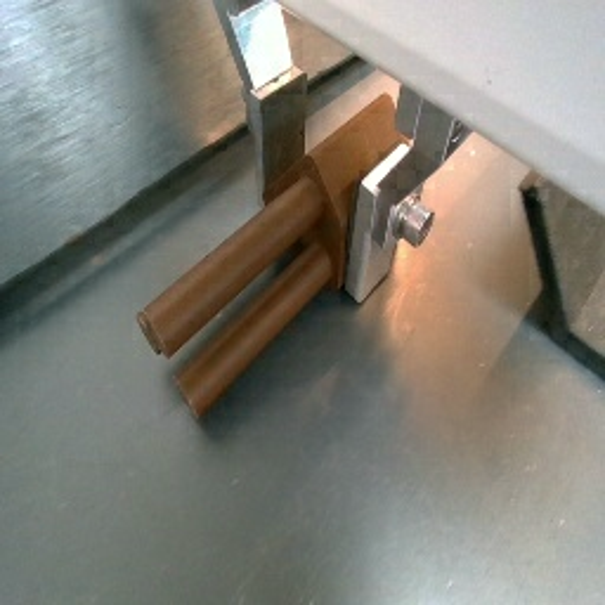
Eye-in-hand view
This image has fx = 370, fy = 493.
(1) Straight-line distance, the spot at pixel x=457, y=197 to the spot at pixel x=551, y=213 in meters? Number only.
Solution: 0.055
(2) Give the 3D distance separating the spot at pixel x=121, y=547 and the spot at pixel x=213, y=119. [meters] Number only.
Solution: 0.137
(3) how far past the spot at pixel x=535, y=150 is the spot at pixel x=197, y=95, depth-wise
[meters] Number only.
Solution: 0.110
